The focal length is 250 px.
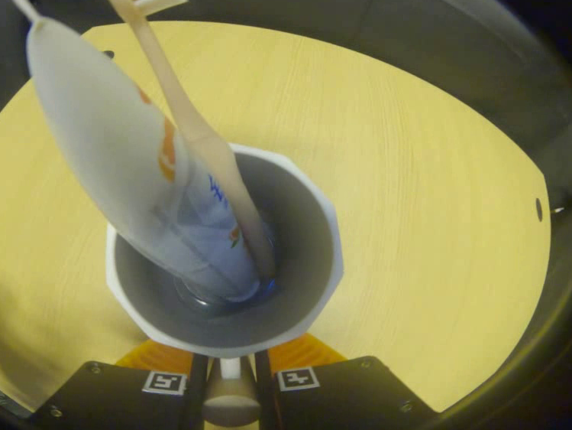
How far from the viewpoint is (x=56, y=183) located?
6.44 inches

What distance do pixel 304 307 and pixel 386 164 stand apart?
209mm

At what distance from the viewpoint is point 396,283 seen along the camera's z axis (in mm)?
207

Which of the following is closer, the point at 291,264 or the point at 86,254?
the point at 291,264

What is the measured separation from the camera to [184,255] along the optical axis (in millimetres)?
66

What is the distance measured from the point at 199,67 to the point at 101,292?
0.971ft

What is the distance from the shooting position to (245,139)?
216 millimetres

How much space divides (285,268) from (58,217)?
0.216 m

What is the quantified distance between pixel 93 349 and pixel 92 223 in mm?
136

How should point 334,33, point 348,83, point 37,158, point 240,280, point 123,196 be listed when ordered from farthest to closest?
point 334,33, point 348,83, point 37,158, point 240,280, point 123,196

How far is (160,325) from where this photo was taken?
0.066 metres

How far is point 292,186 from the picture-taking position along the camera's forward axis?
0.089 m

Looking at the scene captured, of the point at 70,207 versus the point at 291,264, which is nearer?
the point at 291,264

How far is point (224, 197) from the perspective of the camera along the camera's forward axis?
7.3 cm

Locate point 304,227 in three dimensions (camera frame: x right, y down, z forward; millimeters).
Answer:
(7, 6, 96)

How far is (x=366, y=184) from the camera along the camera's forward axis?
0.226 m

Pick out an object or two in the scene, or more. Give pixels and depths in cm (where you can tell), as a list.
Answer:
- toothbrush (184, 115)
- cup (306, 276): 9.1 cm

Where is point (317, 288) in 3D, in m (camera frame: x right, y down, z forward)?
(0.011, 0.028, 0.079)
